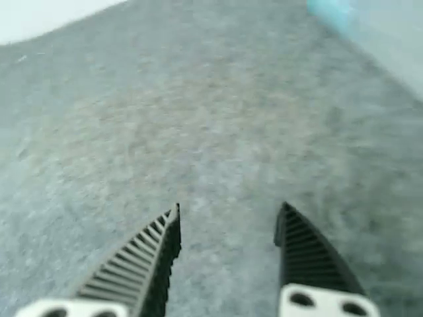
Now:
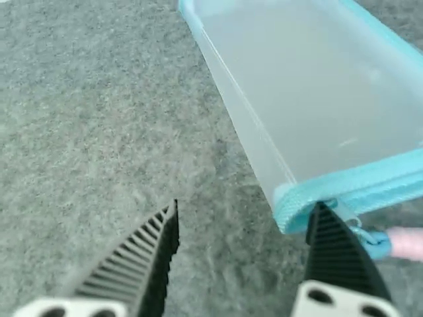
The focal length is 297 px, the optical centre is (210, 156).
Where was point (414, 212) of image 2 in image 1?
out of view
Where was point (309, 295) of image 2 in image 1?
on the gripper
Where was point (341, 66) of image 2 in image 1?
out of view
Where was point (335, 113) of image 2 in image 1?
out of view
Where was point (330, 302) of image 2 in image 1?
on the gripper
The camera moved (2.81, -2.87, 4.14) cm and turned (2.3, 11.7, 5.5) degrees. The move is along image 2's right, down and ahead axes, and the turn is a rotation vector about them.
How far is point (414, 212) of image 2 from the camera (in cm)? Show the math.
In image 1: out of view, so can't triangulate
Depth ≈ 15.7 cm
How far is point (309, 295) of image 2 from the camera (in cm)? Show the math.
In image 1: it moves with the camera, so can't triangulate
Depth ≈ 7.5 cm
